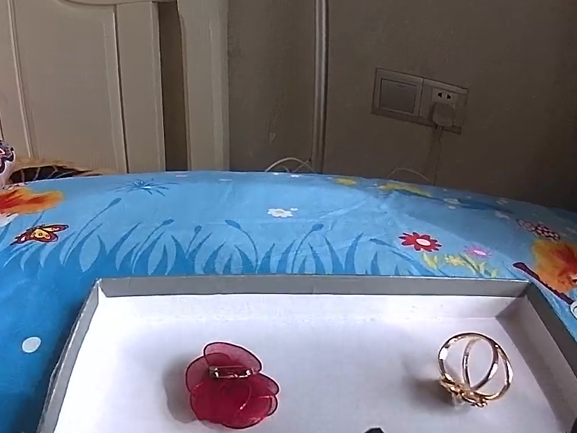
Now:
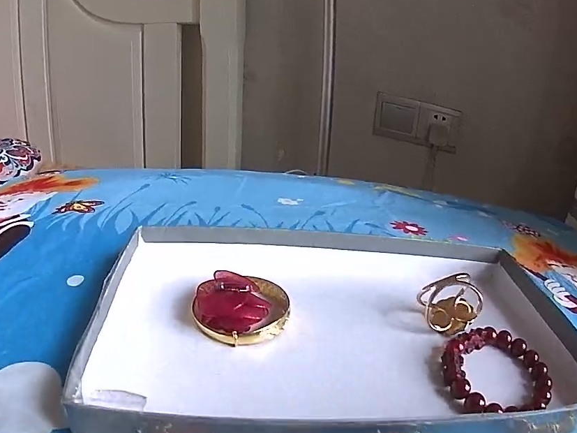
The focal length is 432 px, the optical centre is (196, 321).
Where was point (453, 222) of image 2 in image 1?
[467, 228]
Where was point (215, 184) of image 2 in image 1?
[195, 193]
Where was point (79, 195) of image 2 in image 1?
[42, 217]
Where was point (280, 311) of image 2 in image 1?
[269, 391]
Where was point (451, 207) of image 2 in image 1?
[464, 207]
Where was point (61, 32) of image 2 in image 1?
[29, 18]
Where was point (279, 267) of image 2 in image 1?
[269, 321]
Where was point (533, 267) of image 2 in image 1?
[557, 286]
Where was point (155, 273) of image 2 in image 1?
[119, 338]
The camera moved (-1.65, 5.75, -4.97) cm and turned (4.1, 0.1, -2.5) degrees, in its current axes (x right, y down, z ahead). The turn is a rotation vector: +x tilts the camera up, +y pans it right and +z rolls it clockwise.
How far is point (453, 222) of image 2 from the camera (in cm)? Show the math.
In image 1: (467, 228)
Lens distortion: too large to triangulate
Estimated depth ≈ 41.6 cm
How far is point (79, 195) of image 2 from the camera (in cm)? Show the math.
In image 1: (42, 217)
Lens distortion: too large to triangulate
Estimated depth ≈ 43.1 cm
